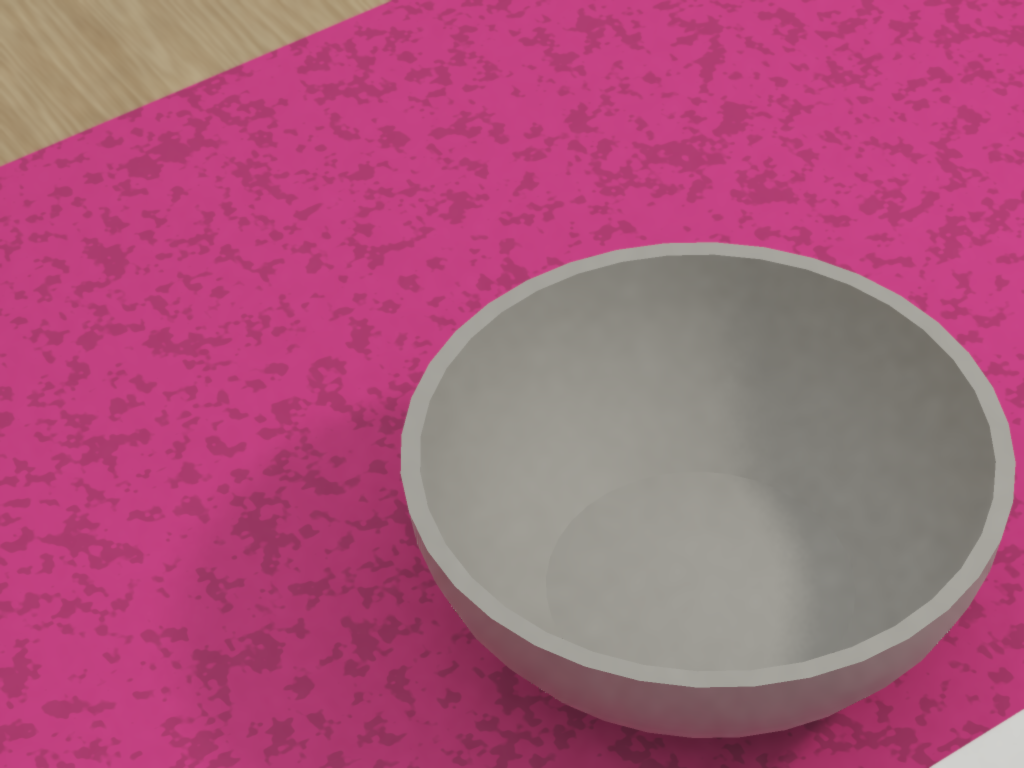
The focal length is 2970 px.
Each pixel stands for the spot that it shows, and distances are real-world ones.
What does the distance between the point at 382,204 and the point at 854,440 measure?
11.1cm

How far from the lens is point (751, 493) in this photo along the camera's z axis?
1.626 ft

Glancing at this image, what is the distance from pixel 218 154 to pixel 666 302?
111mm

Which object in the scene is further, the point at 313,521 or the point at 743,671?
the point at 313,521

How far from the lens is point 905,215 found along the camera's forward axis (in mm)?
550

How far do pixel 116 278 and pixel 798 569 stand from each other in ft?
0.462

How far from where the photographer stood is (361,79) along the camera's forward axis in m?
0.580

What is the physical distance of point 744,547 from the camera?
487 millimetres

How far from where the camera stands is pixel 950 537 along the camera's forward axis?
46.9 cm

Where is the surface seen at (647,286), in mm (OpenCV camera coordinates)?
(23, -16, 494)

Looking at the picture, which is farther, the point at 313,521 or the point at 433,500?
the point at 313,521

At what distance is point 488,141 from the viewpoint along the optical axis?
56.7 cm

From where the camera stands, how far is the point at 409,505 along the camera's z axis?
1.482 feet

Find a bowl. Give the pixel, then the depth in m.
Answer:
[706, 485], 0.497 m

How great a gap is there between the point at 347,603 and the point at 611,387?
58mm

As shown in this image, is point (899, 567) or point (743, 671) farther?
point (899, 567)

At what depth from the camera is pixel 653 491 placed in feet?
1.629

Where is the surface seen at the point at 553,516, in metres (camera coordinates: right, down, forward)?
(0.007, 0.022, 0.490)
